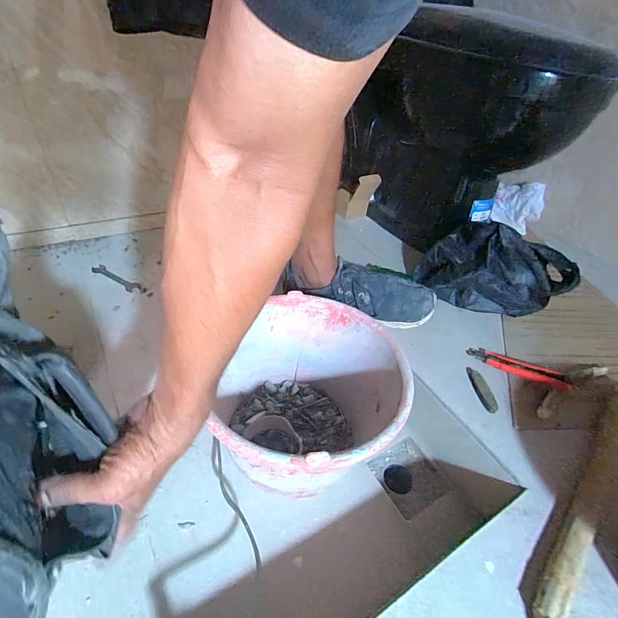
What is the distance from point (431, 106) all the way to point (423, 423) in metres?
0.767

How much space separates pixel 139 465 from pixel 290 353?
34.9 cm

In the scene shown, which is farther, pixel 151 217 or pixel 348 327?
pixel 151 217

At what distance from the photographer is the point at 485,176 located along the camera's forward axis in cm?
82.4

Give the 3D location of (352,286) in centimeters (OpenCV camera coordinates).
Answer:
(7.7, -4.0, 64.9)

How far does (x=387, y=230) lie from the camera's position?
3.221 feet

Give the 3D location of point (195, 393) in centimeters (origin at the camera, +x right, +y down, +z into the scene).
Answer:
(-9.5, 7.0, 30.3)

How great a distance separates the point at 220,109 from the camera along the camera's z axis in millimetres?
200

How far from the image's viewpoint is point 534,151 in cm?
74.3

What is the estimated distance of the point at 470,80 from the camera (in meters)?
0.832

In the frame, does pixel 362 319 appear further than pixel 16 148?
No

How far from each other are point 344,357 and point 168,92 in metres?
0.765

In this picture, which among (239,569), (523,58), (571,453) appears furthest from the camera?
(523,58)

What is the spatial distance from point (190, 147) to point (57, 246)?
0.886 m

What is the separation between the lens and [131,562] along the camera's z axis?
457 mm

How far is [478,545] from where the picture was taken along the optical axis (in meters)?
0.413

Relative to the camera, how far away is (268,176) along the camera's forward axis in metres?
0.227

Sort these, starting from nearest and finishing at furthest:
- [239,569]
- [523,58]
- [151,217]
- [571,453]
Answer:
1. [239,569]
2. [571,453]
3. [523,58]
4. [151,217]

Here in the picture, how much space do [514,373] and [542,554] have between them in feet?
0.938

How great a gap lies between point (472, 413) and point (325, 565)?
0.993ft

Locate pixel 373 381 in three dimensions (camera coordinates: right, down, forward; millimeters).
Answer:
(99, 111, 556)

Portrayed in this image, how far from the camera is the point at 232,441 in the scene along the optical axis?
15.26 inches

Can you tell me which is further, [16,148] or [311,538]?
[16,148]
